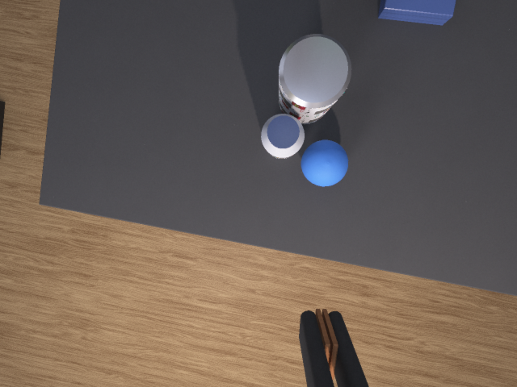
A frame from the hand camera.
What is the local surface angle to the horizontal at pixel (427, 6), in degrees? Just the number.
0
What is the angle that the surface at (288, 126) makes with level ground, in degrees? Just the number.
0
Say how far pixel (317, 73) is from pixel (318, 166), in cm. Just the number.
10.8
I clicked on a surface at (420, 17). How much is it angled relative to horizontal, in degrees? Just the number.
90
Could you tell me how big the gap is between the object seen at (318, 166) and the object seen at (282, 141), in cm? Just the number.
0.8
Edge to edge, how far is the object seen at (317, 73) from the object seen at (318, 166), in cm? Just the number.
2.5
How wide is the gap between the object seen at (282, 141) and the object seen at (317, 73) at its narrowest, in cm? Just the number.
0.6
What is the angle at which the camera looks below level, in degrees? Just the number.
83
